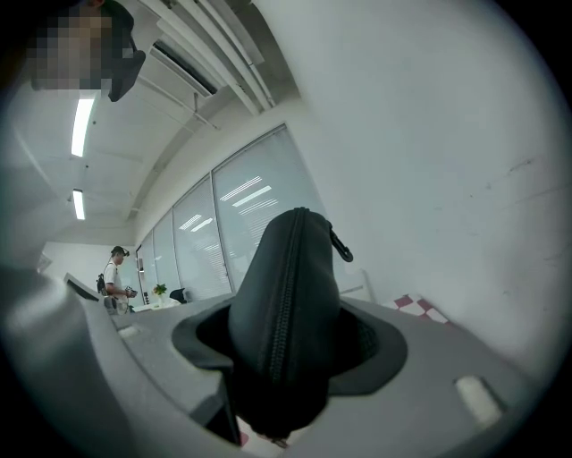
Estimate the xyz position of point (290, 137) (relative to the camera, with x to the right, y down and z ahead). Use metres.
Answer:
(0.032, -0.900, 1.178)

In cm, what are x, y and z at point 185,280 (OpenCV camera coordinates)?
(-144.2, 72.1, 158.5)

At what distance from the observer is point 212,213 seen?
1.45 m

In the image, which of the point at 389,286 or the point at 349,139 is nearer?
the point at 389,286

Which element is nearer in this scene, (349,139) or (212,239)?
(349,139)

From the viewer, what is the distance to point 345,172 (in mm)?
931

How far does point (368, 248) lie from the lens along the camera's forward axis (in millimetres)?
832

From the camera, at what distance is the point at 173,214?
72.12 inches

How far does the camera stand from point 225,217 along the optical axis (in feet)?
4.49

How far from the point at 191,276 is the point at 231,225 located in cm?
99.3

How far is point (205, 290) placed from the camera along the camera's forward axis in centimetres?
141.4

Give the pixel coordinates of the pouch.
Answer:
(290, 294)

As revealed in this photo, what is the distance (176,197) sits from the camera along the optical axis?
1799mm

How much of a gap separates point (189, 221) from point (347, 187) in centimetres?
194.1

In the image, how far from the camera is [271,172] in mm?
1211

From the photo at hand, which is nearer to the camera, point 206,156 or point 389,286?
point 389,286

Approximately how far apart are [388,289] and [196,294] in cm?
206.9

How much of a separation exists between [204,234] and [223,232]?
0.35 metres
